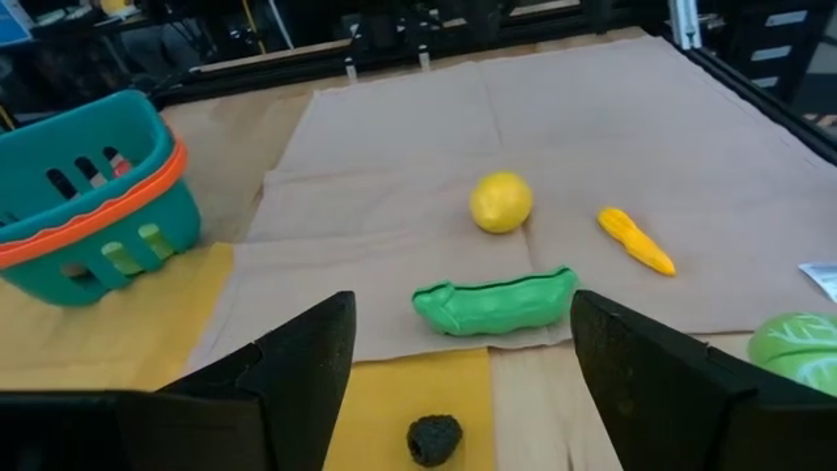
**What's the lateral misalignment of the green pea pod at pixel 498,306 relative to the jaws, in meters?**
Best guess: 0.032 meters right.

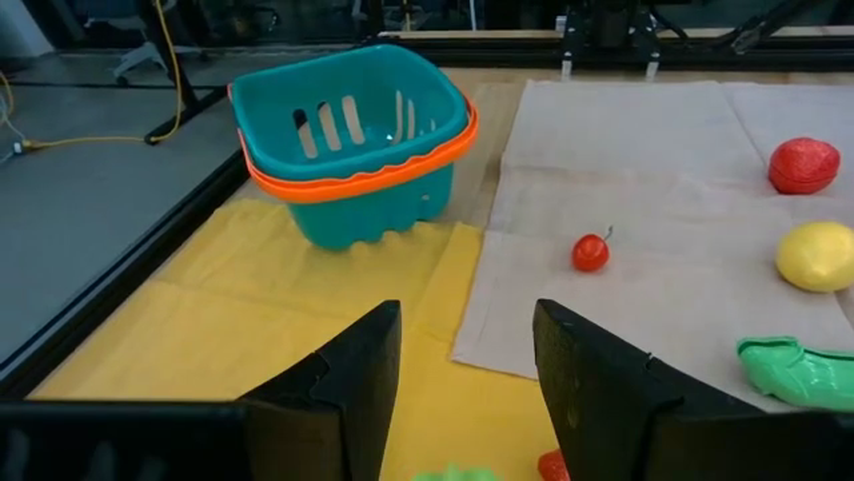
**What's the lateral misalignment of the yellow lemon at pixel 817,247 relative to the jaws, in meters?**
Best guess: 0.223 meters right.

